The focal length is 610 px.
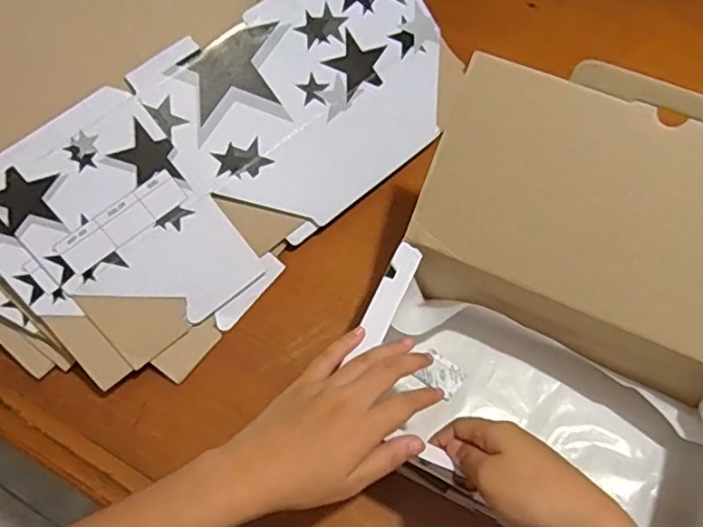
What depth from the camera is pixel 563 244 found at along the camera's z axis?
43.8 centimetres

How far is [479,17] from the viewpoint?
0.675 m

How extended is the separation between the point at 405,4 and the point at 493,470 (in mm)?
437

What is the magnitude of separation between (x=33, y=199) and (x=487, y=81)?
1.201 ft

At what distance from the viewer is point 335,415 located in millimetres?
386

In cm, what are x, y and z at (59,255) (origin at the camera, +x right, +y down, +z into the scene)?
(-23.8, -0.6, 50.9)

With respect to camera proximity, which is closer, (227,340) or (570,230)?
(570,230)

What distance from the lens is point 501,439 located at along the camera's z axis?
369 mm

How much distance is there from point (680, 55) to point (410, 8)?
0.982 ft

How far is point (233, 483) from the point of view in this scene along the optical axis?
357 millimetres

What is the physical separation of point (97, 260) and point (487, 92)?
0.340m

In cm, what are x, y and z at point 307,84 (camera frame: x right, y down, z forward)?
(-4.0, -16.4, 56.1)

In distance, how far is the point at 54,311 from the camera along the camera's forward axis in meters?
0.512

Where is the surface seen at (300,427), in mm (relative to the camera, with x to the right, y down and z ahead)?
(-31, 101, 378)

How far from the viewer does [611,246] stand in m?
0.429

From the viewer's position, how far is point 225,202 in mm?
543

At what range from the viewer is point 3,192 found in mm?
493

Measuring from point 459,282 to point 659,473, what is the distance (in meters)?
0.215

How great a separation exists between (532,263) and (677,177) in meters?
0.112

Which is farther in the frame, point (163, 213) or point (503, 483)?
point (163, 213)

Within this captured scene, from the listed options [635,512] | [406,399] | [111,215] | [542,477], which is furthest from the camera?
[111,215]

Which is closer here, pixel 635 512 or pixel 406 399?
pixel 406 399

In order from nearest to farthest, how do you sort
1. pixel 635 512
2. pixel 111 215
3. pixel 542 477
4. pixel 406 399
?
pixel 542 477 → pixel 406 399 → pixel 635 512 → pixel 111 215
